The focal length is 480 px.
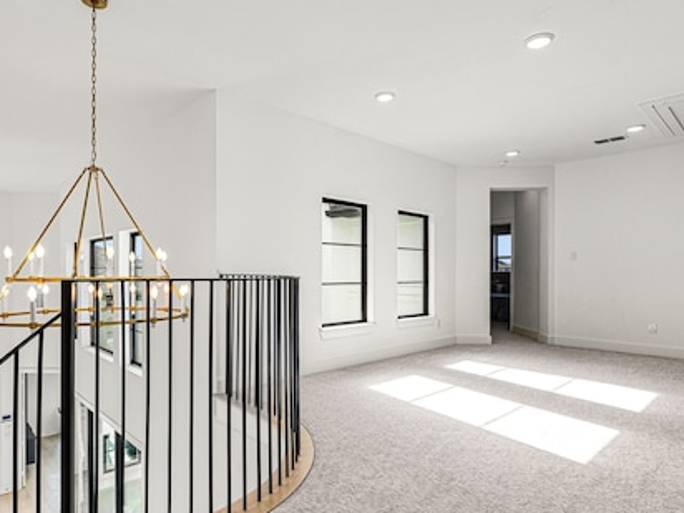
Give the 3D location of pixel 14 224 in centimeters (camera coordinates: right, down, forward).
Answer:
(-643, -61, 890)

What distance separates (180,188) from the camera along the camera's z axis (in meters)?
4.57

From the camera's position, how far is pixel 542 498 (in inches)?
94.6

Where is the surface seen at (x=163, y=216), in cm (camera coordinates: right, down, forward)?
(-185, -40, 482)

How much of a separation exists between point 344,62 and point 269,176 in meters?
1.31

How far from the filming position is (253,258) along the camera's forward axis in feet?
14.2

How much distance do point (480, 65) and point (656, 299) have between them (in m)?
4.33

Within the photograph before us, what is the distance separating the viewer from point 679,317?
244 inches

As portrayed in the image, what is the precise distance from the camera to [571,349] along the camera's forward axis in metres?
6.82

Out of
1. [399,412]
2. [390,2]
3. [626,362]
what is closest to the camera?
[390,2]

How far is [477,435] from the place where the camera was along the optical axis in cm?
325

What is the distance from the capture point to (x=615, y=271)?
22.0 feet

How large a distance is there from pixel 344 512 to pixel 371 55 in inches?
118

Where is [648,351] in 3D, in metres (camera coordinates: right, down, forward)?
(3.86, 1.22, 6.42)

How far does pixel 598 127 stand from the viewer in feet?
18.0

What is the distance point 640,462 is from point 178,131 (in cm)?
446

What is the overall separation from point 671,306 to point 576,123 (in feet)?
8.91

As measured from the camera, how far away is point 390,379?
481 centimetres

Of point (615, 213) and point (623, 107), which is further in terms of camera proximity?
point (615, 213)

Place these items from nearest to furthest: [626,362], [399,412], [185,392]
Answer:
[399,412], [185,392], [626,362]

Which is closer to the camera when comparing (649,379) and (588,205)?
(649,379)

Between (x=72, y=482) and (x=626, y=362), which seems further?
(x=626, y=362)

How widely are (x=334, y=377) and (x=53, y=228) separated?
7290 millimetres
